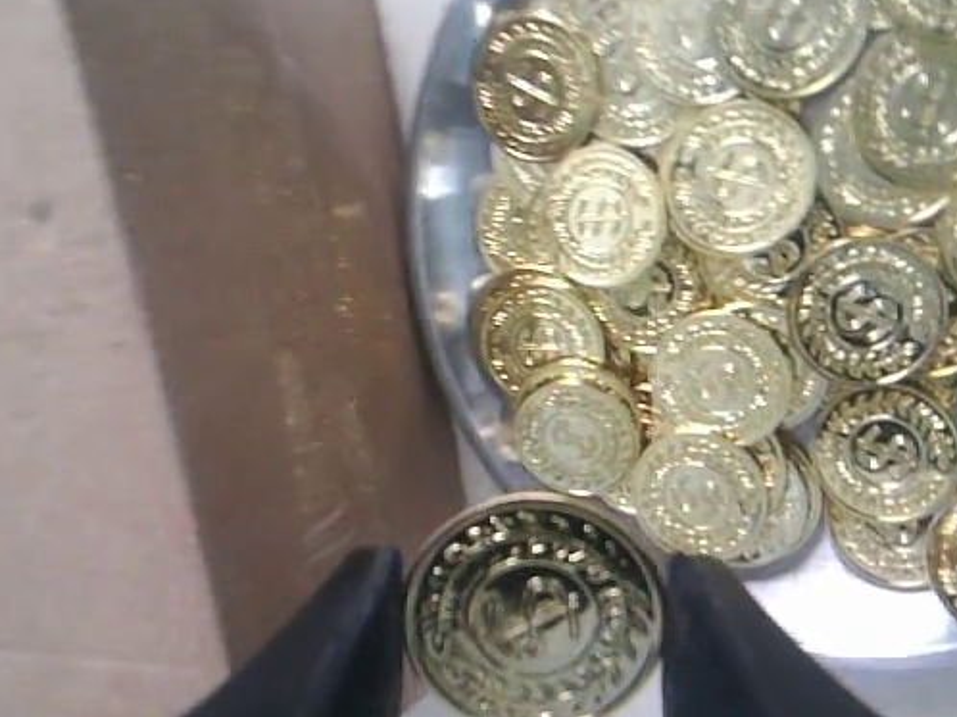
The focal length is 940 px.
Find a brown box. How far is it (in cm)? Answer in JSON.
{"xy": [195, 410], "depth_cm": 18.1}
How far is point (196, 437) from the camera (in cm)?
18.0
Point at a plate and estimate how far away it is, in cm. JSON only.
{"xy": [842, 618], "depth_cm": 23.4}
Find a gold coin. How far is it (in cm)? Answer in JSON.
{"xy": [535, 70], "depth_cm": 23.5}
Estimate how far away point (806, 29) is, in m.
0.211
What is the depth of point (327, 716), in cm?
8.0
